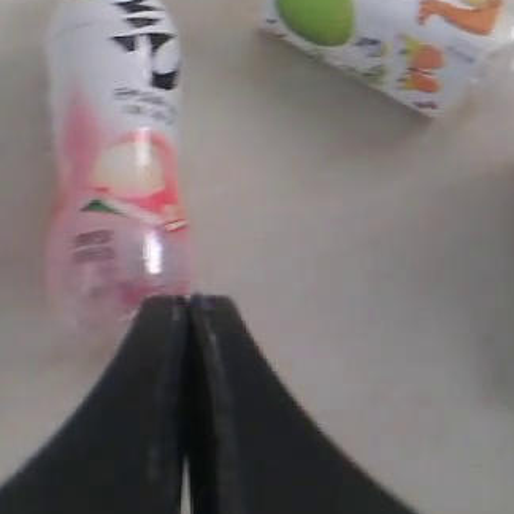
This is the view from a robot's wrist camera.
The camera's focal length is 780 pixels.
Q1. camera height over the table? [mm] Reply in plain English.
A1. It's 373 mm up.

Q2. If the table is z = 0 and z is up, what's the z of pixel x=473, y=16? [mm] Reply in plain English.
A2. Its height is 61 mm.

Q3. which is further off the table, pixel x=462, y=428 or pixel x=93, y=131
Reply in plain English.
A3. Pixel x=93, y=131 is higher.

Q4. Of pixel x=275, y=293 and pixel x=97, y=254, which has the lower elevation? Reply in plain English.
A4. Pixel x=275, y=293 is lower.

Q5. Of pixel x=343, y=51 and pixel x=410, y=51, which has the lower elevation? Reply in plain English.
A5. It's pixel x=343, y=51.

